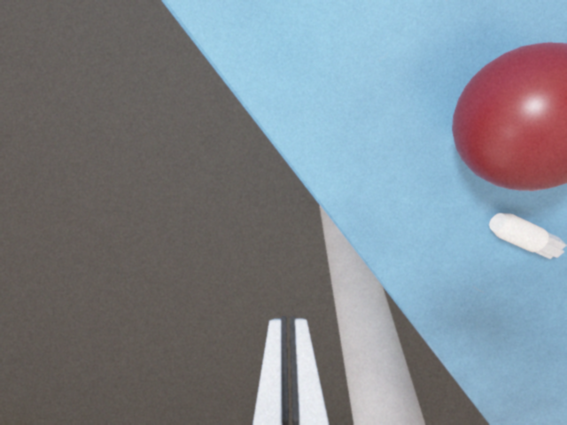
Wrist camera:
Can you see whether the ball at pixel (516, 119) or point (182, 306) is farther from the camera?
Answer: It's point (182, 306).
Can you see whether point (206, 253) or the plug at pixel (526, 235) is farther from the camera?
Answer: It's point (206, 253).
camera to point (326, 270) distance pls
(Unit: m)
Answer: About 1.074m from the camera.
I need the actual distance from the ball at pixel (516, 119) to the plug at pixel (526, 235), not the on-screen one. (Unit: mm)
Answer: The distance is about 101mm.
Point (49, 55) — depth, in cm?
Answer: I'd say 72.8cm.
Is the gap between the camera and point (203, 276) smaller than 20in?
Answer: no
